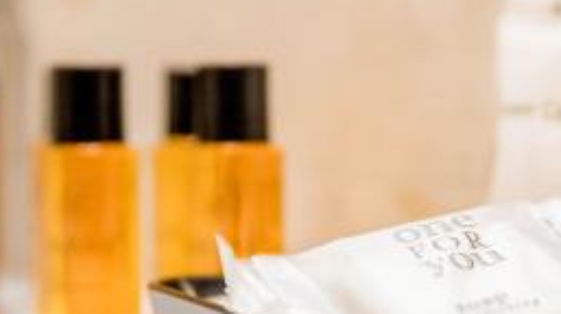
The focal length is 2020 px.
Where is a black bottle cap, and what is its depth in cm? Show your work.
Pixel: (230, 103)
Edges: (228, 140), (234, 66)
Apparent size = sqrt((234 - 228)**2 + (140 - 66)**2) = 74 px
Real size ~ 2.1 cm
Depth = focal length * real size / apparent size = 2020 * 2.1 / 74 = 57.3 cm
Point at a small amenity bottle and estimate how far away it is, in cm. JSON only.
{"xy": [88, 227], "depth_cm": 59.9}
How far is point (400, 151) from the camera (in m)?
0.625
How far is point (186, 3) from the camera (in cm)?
71.9
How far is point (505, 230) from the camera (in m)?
0.469
